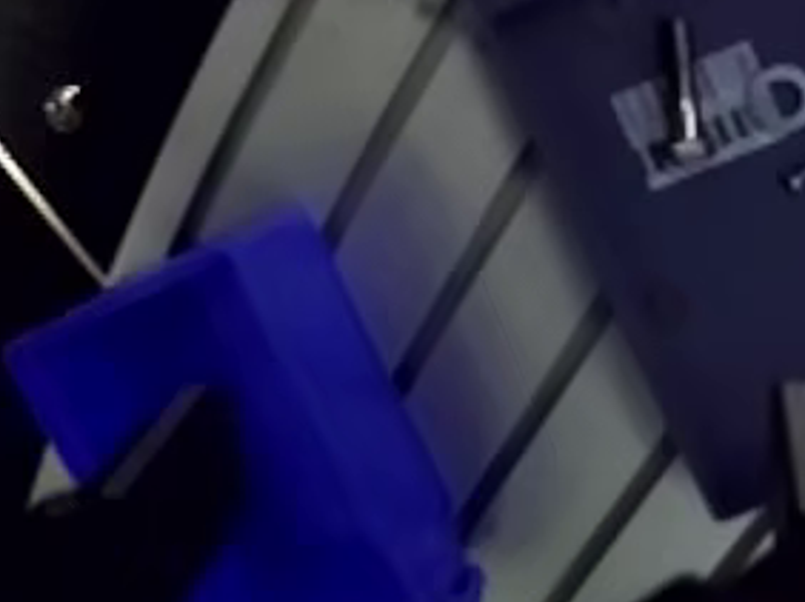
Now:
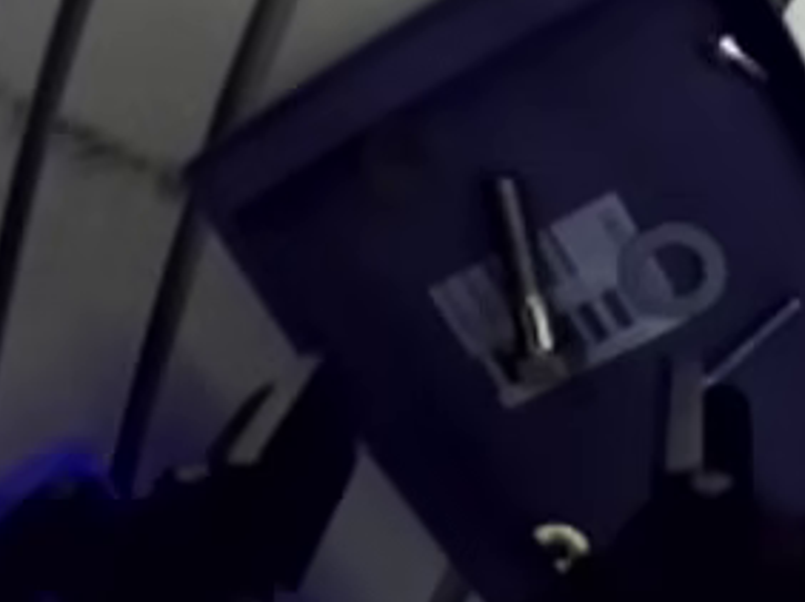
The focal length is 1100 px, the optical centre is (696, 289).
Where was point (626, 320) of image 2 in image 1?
[744, 132]
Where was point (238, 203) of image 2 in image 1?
[498, 10]
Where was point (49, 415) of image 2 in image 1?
[282, 180]
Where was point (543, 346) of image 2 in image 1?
[689, 138]
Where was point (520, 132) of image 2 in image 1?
out of view
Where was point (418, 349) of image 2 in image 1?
[596, 139]
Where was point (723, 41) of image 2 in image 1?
out of view
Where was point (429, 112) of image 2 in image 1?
out of view
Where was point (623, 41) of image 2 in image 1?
out of view
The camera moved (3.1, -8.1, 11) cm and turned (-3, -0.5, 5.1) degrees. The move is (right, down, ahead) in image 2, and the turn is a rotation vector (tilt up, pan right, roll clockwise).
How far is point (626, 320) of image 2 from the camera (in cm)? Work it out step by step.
Same point in image 1: (744, 132)
Lens distortion: small
Without the rotation = (744, 132) rotated by (3, 0.5, -5.1) degrees = (737, 69)
Disparity in y = 69 - 320 = -251 px
Pixels from centre = 69 - 289 = -220 px
Depth = (focal length * move down - pixels from centre * move ahead) / disparity = (1100 * (-8.1) - (-220) * 11) / (-251) = (-8910 - (-2420)) / (-251) = -6490 / (-251) = 25.9 cm
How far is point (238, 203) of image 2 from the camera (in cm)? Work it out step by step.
Same point in image 1: (498, 10)
Lens distortion: too large to triangulate
Estimated depth ≈ 21.8 cm
